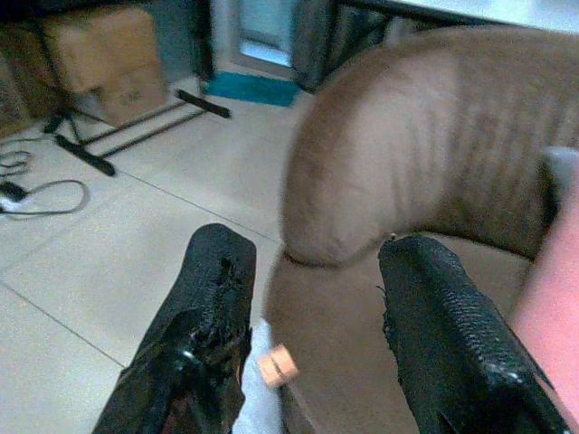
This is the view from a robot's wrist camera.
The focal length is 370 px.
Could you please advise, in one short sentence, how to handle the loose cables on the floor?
Lift them gently and coil them loosely, without tugging on whatever they may be connected to.

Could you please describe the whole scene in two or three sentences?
Two dark gripper fingers reach into an indoor view with a brown, rounded upholstered chair on the right and a pale tiled floor on the left. Cardboard boxes, a dark metal stand base and some cables are in the background, along with a flat teal item on the floor. A blurry pink shape fills part of the right edge.

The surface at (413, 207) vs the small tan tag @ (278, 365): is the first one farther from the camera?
yes

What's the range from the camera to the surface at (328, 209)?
about 557 millimetres

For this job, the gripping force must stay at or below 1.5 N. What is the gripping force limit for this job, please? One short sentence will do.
The gripping force limit is 1.5 N.

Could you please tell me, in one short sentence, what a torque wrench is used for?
A torque wrench is used to tighten a fastener to a chosen torque.

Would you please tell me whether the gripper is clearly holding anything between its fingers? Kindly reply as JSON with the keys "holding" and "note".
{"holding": false, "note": "The fingers are apart with nothing clearly gripped; a pale item with a small orange-tan patch is seen beyond the gap."}

